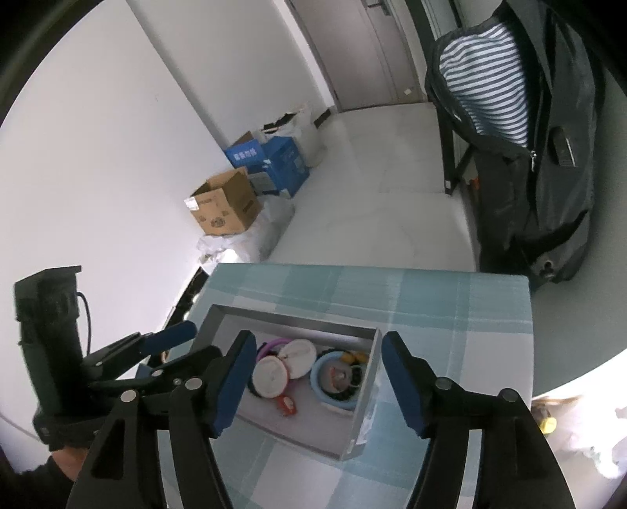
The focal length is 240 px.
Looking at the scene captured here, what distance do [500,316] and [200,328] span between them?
0.297 m

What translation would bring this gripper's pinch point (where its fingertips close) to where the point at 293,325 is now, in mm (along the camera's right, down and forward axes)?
(-25, 11, 81)

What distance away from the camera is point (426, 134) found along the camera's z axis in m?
1.215

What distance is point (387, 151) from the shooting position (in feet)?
4.011

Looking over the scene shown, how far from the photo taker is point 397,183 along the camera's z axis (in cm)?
100.9

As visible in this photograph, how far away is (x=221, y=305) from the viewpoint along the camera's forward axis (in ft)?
0.771

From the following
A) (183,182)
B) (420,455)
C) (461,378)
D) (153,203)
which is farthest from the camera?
(183,182)

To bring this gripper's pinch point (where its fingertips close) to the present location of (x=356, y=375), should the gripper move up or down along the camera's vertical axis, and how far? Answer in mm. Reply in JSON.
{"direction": "down", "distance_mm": 53}

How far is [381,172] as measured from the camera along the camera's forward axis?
110.6 cm

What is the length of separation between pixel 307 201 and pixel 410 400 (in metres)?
1.177

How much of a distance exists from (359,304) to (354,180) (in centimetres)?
103.3

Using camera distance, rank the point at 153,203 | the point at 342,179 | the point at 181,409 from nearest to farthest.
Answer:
the point at 181,409 < the point at 153,203 < the point at 342,179

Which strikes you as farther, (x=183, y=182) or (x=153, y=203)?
(x=183, y=182)

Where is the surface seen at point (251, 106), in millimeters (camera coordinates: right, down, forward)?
(-431, -1032, 1210)

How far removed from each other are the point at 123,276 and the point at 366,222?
1030mm

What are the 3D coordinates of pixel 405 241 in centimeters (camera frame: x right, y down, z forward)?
(29.7, -10.5, 80.8)

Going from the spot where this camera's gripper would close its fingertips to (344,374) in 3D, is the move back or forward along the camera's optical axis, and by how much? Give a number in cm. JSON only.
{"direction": "forward", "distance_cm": 6.0}

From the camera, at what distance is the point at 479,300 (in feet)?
0.638

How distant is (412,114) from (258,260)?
1588mm

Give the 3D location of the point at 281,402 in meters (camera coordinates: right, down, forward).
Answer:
(-0.035, 0.117, 0.191)

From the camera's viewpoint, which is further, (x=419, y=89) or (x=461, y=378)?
(x=419, y=89)

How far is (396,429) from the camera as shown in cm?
15.9

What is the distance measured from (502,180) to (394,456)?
0.986 feet

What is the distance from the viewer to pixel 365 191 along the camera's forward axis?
41.72 inches

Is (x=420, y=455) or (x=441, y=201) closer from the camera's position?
(x=420, y=455)

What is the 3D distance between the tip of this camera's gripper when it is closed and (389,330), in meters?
0.112

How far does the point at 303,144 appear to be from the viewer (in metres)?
1.244
